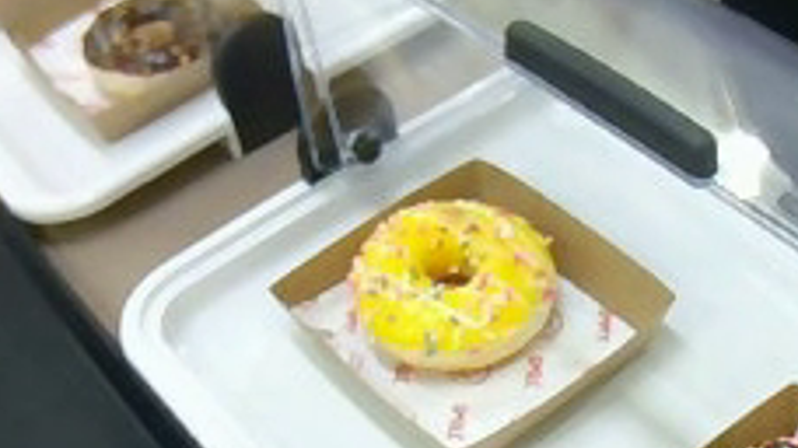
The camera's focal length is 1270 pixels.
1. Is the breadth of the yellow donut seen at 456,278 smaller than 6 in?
Yes.
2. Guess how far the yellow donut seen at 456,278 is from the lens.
About 57.5 cm.
